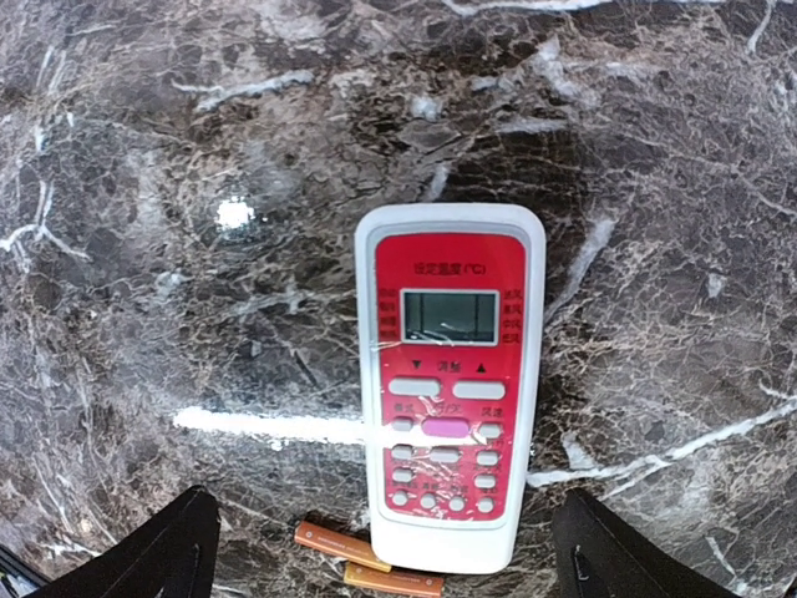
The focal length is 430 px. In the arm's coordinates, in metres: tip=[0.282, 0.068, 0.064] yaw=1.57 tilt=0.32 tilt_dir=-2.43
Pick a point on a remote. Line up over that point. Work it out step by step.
Remote: pixel (450, 273)
Spot straight below the gripper: (413, 442)
Gap right in the image ≈ 0.009 m
Gap up in the image ≈ 0.053 m
Image right, in the arm's axes = (cos(yaw), sin(yaw)) = (cos(1.57), sin(1.57)) = (0.001, 1.000)
Image up, in the arm's axes = (-sin(yaw), cos(yaw)) = (-1.000, 0.001)
Move = gap right × image right + gap up × image up = 0.009 × (0.001, 1.000) + 0.053 × (-1.000, 0.001) = (-0.053, 0.009) m
Target = tip + move = (0.282, 0.068) + (-0.053, 0.009) = (0.229, 0.077) m
Length of the move = √((-0.053)² + 0.009²) = 0.054 m
Already lined up (within 0.02 m)? 0.054 ≥ 0.02, so no
